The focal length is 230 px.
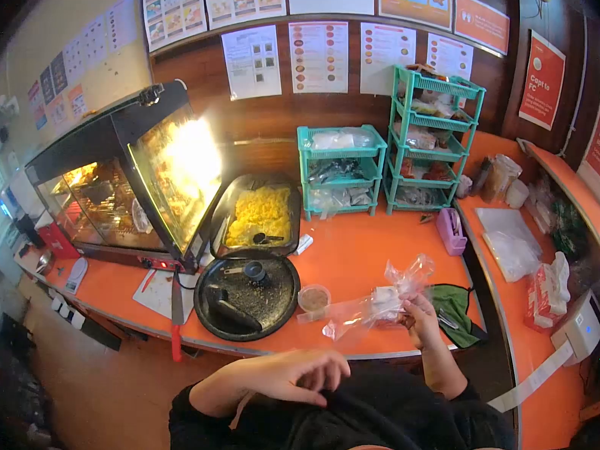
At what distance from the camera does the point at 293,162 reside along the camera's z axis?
1.081 metres

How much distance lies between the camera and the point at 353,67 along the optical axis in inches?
28.15

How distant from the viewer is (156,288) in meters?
0.760

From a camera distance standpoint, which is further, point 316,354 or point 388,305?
point 388,305

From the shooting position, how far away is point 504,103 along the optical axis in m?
0.630

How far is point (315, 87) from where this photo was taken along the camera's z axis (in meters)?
0.792

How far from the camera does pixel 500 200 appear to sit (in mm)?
803

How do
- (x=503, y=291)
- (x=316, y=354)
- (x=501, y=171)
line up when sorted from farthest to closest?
(x=501, y=171) → (x=503, y=291) → (x=316, y=354)

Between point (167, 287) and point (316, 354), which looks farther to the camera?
point (167, 287)

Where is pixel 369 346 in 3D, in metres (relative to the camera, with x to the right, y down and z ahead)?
(0.197, 0.346, 0.581)

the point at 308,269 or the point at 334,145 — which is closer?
the point at 334,145

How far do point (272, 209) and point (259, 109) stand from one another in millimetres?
427

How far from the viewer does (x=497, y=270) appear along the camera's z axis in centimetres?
59.2

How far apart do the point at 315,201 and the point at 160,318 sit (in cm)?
74.4

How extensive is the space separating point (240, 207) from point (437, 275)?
2.779 feet

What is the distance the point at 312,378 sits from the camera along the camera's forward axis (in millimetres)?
279

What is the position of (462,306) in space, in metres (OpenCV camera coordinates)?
(0.540, 0.270, 0.606)

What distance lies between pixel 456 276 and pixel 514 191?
565 millimetres

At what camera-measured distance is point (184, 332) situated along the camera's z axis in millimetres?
648

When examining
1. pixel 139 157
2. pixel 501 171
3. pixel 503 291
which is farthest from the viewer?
pixel 501 171

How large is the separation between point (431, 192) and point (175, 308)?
115.0cm

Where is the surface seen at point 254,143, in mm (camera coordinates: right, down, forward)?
(-212, -372, 1012)

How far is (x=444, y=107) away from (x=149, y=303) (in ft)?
4.160
